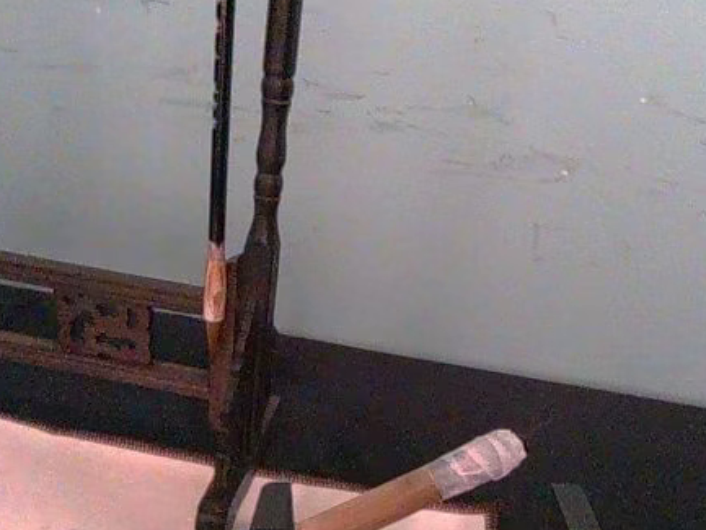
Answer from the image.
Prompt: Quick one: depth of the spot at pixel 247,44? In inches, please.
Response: 16.7 inches

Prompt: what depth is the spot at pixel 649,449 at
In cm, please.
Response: 39.7 centimetres

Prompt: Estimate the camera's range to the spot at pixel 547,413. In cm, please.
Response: 42.7 centimetres

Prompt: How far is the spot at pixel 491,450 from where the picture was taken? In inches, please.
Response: 8.5 inches

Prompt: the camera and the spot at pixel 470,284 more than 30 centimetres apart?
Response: yes

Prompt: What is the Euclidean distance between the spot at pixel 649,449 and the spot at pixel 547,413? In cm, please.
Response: 6.9 centimetres

